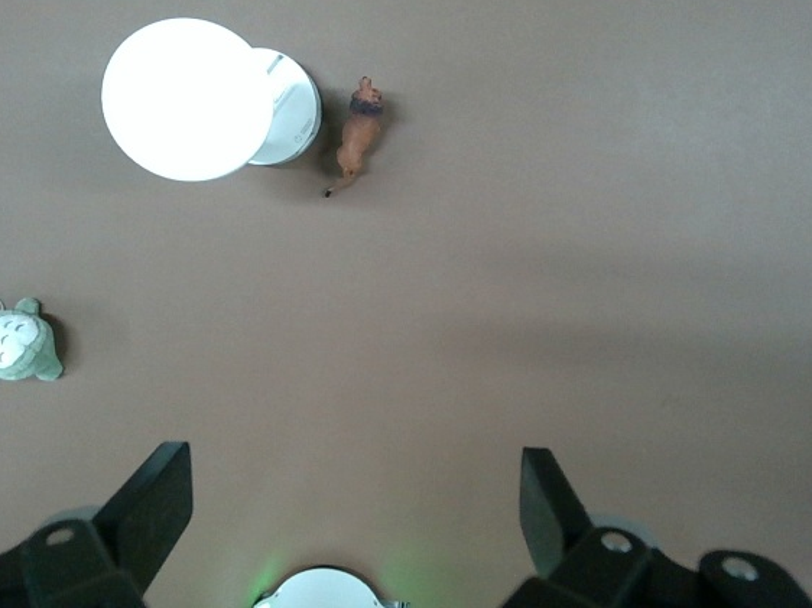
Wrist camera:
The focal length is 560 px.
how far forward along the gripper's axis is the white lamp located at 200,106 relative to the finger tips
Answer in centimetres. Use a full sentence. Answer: The gripper's remaining advance to be level with the white lamp located at 200,106 is 24.4cm.
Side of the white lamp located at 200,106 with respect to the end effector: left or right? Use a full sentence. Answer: For alignment with the white lamp located at 200,106, the direction of travel is left.
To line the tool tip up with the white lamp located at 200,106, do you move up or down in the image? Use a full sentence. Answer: For the jaws to point directly at the white lamp located at 200,106, the camera frame direction is up.
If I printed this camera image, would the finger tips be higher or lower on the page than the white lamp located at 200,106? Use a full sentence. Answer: The finger tips are lower in the camera image.
